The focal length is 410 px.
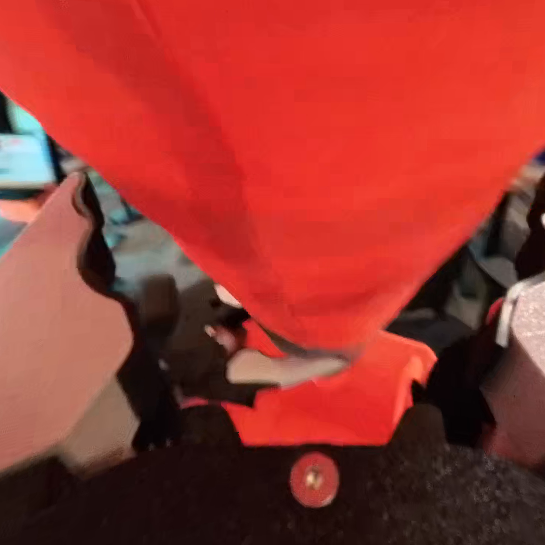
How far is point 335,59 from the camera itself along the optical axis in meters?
0.057

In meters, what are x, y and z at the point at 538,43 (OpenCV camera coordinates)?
(0.042, -0.036, 0.054)

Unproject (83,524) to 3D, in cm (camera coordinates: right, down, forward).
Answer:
(-2.0, 2.7, 5.5)

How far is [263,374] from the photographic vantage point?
30.7cm

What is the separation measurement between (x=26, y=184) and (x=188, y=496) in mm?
2362

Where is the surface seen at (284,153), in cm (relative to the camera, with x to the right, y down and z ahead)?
(0.3, -2.3, 7.4)

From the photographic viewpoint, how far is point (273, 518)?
0.173ft

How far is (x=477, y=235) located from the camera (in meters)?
2.629

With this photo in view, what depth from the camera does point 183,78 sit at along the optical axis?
0.203ft

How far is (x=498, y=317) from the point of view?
74 millimetres

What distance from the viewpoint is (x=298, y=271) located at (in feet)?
0.368

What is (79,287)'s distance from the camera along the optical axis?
0.089m

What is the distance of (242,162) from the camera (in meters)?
0.076
